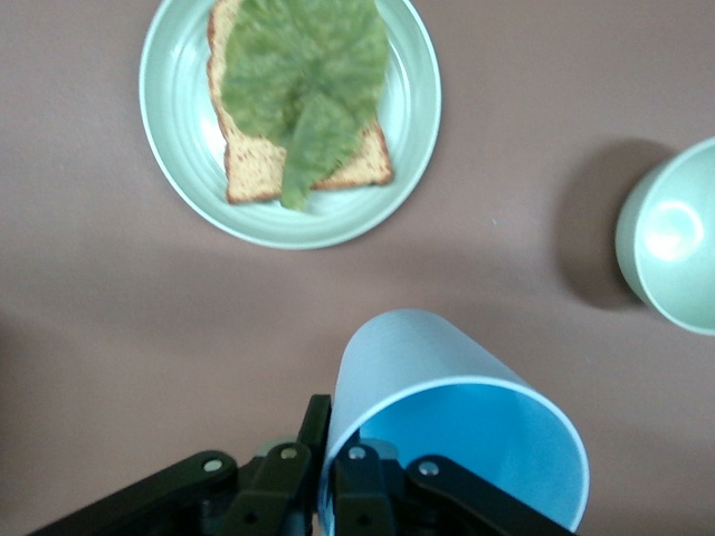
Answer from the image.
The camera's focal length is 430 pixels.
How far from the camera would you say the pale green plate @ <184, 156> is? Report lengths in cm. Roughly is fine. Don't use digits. thirty centimetres
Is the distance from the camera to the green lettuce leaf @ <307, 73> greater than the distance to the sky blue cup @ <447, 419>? yes
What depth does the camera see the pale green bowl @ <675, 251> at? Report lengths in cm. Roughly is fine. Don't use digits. thirty-four centimetres
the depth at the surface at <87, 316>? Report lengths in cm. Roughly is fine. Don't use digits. thirty-three centimetres
